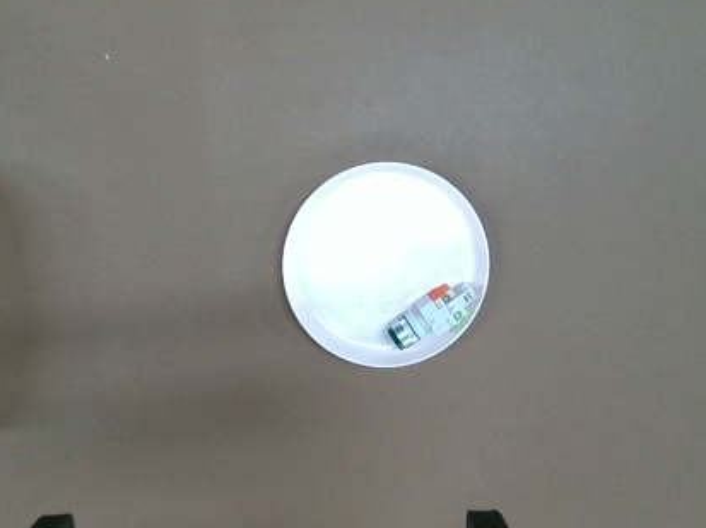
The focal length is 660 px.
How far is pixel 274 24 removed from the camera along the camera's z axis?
587mm

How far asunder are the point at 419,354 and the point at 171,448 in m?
0.25

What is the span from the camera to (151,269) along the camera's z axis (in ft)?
1.99

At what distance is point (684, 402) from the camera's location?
63.3cm

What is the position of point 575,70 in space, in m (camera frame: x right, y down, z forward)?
(0.196, -0.170, 0.599)

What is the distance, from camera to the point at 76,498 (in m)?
0.62

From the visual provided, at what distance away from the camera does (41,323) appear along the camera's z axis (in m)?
0.61

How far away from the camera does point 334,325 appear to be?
60.8cm

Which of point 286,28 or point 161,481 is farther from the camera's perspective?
point 161,481

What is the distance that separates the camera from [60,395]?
2.016 ft

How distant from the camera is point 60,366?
61.2 cm

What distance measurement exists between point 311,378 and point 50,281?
26.2 centimetres

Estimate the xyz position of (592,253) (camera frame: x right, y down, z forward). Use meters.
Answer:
(0.218, -0.009, 0.616)

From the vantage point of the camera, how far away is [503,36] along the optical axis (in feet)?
1.95

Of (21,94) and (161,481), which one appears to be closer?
(21,94)

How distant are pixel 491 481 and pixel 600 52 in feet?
1.33

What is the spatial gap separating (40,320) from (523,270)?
0.45 meters

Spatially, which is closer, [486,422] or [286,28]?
[286,28]

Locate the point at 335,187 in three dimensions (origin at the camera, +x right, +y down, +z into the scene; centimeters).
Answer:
(-1.6, -6.8, 59.3)

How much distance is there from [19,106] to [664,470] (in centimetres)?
69.2

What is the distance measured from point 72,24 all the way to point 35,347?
0.982 ft
